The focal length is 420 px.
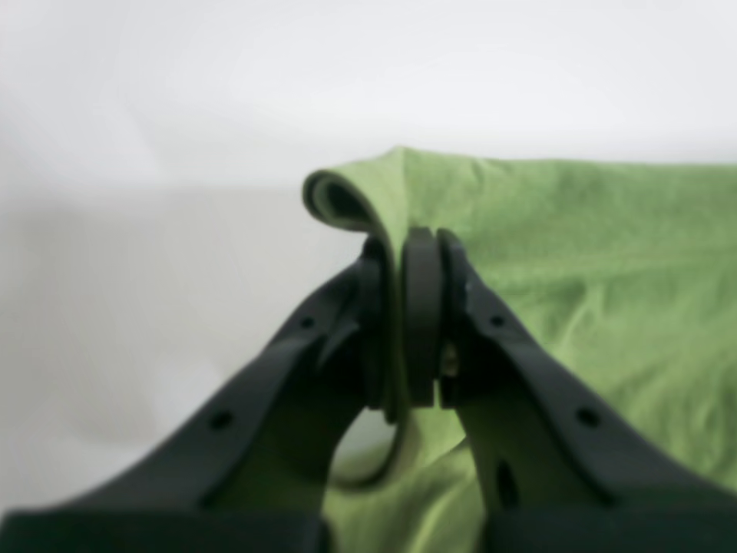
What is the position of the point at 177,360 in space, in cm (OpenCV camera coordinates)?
(-7.6, 3.4, 17.7)

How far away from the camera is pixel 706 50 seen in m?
0.21

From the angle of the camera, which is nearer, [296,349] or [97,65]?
[296,349]

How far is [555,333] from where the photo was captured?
16.6 cm

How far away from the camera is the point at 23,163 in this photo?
19.8 centimetres

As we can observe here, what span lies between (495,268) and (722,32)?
0.20m

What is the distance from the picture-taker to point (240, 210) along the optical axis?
19.2 centimetres

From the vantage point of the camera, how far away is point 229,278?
18.5 centimetres

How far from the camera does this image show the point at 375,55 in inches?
8.28

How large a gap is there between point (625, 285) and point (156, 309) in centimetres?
19.9

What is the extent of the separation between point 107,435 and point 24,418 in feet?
0.11

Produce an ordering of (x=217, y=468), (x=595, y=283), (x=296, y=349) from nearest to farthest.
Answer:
1. (x=217, y=468)
2. (x=296, y=349)
3. (x=595, y=283)

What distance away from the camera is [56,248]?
0.619 feet

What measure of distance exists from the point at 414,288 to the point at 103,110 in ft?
0.62

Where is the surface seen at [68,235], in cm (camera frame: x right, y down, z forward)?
(-12.7, -1.7, 19.0)

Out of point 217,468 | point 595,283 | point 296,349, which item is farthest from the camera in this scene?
point 595,283

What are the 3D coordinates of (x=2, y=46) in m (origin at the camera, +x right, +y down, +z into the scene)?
(-0.172, -0.109, 0.212)

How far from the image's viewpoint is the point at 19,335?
7.08 inches

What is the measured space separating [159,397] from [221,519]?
0.15 meters

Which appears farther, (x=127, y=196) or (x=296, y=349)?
(x=127, y=196)

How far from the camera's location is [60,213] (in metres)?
0.19

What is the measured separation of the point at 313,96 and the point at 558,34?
13.3cm
